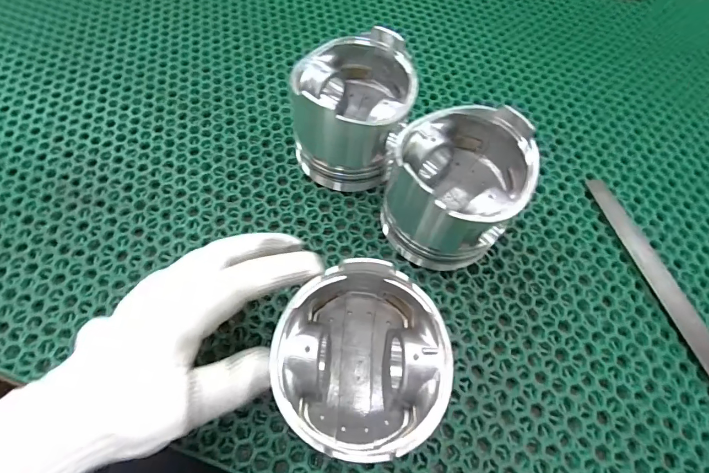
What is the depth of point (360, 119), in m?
0.27
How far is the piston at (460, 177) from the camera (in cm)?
28.3
